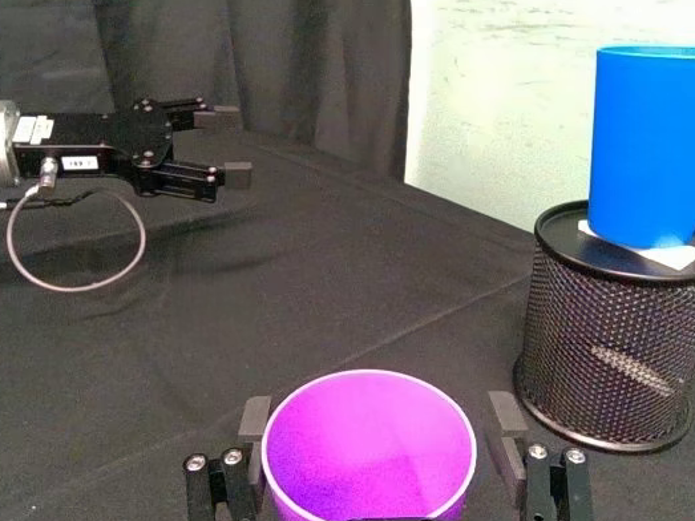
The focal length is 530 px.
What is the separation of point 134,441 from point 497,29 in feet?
2.531

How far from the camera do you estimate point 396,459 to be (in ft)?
0.554

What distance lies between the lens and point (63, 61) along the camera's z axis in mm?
690

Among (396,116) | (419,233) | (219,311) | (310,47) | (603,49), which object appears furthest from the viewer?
(396,116)

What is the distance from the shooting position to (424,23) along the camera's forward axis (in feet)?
2.978

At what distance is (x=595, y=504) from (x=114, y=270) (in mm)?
369

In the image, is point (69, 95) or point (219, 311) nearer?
point (219, 311)

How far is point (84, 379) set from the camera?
11.98 inches

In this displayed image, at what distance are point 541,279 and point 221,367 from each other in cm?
18.9

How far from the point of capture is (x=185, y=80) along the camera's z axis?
2.597 feet

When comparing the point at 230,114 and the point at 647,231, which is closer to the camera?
the point at 647,231

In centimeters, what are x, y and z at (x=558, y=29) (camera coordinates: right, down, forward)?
(29.3, -32.0, 71.5)

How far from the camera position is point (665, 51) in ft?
0.765

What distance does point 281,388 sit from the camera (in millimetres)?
299

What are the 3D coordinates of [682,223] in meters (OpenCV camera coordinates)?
(0.144, -0.016, 0.225)

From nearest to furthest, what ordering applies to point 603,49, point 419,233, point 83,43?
point 603,49 → point 419,233 → point 83,43

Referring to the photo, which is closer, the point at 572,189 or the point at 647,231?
the point at 647,231

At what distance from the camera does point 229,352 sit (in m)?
0.328

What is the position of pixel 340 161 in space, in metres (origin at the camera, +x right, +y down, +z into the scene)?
(-0.009, -0.135, 0.707)

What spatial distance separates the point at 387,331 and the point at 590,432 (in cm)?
13.5

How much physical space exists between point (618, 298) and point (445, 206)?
0.342m

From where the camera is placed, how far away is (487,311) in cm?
37.1

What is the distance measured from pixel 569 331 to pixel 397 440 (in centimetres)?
11.7
